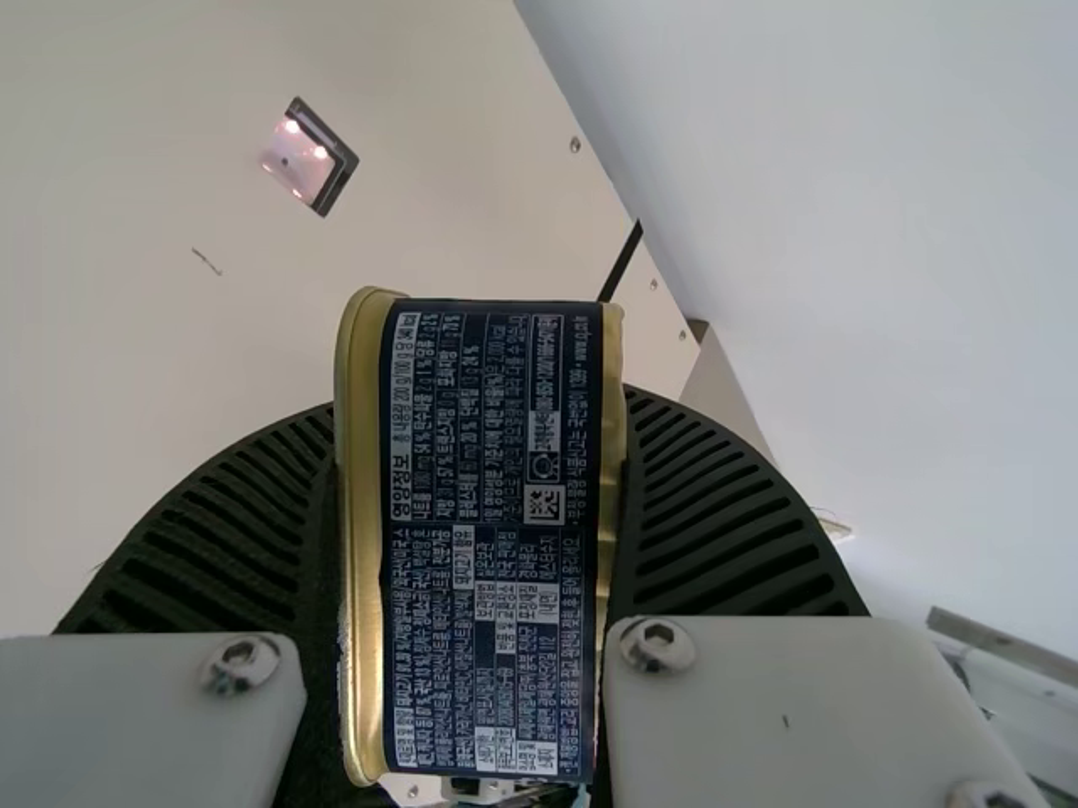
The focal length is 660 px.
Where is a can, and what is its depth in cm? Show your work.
Position in the image: (480, 408)
Endpoints: (480, 302), (480, 776)
Apparent size = 776 - 302 = 474 px
Physical size ≈ 8.1 cm
Depth = focal length · physical size / apparent size = 660 · 8.1 / 474 = 11.3 cm
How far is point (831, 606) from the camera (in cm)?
7.8
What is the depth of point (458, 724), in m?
0.111
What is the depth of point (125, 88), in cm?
34.2
